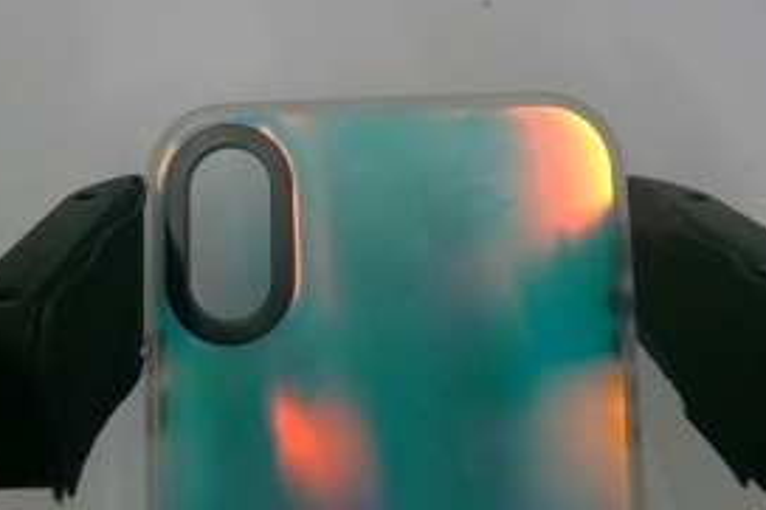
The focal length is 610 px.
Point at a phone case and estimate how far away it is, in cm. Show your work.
Location: (415, 384)
Opposite edges: (147, 302), (623, 302)
Size in pixels = 623 - 147 = 476 px
Actual size ≈ 6.2 cm
Depth = focal length * actual size / size in pixels = 610 * 6.2 / 476 = 7.9 cm
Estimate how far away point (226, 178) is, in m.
0.08
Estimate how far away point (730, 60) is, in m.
0.14
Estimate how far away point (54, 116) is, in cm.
13.3
